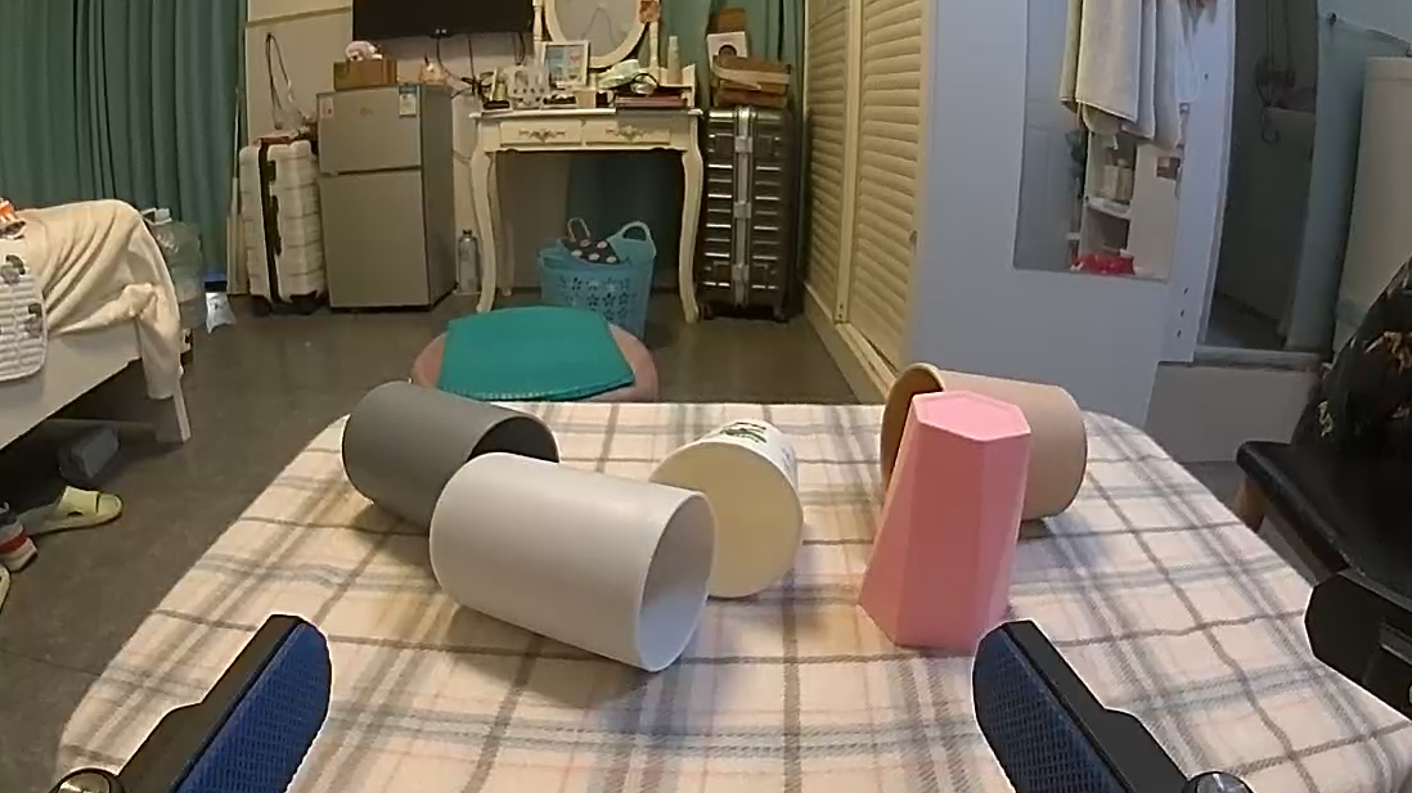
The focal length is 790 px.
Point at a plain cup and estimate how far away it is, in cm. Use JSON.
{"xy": [409, 440], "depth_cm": 36.7}
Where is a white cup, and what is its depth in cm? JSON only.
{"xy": [596, 562], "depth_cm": 27.3}
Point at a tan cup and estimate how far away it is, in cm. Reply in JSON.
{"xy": [1052, 410], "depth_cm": 36.6}
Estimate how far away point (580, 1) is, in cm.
258.7
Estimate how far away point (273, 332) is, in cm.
255.8
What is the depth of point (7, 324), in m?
1.028
